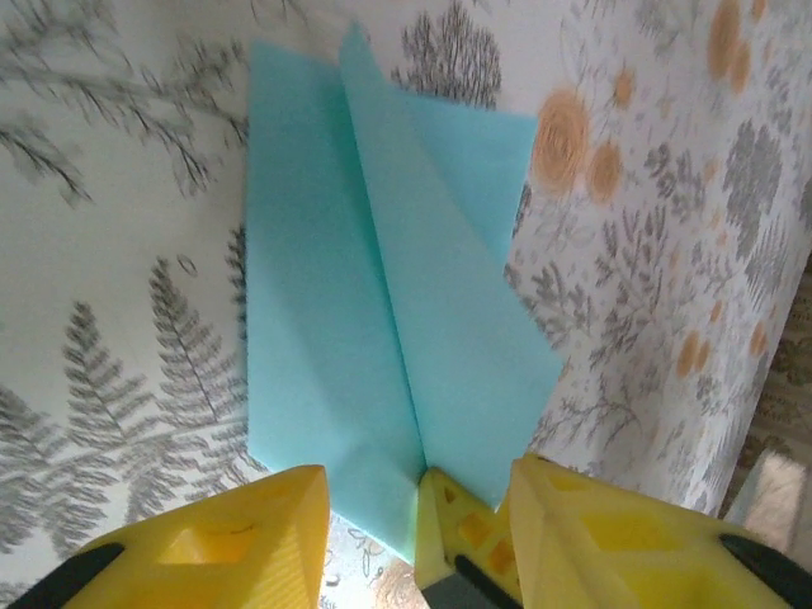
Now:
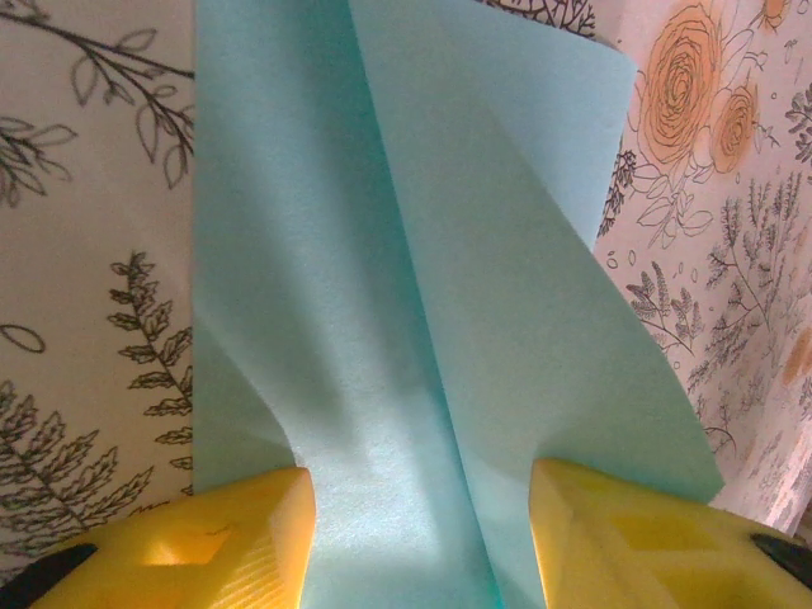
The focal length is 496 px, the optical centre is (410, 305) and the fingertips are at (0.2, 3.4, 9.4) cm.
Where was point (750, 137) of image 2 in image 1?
[617, 179]
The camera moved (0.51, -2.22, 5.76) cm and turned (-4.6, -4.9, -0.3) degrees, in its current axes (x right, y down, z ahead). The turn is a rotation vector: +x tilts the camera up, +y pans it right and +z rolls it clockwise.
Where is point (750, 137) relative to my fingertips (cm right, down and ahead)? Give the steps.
Same point in image 1: (617, 179)
Lens distortion: small
Corrected for the turn = (617, 179) rotated by (4.6, 4.9, 0.3) degrees = (676, 131)
Parallax in x = 676 − 750 = -74 px
Pixels from centre = 676 − 410 = 266 px
Depth = (focal length × move right − pixels from centre × move ahead) / parallax = (496 × 0.51 − 266 × 5.76) / (-74) = (252.96 − 1532.16) / (-74) = -1279.2 / (-74) = 17.3 cm
Right of the camera = (x − centre x) × depth / focal length = (750 − 410) × 17.3 / 496 = 11.9 cm
Down from the camera = (y − centre y) × depth / focal length = (137 − 305) × 17.3 / 496 = -5.9 cm
Offset = (right, down, depth) − fingertips = (11.9, -5.9, 17.3) − (0.2, 3.4, 9.4) = (11.7, -9.3, 7.9) cm
Would the fingertips close on that exact spot? no
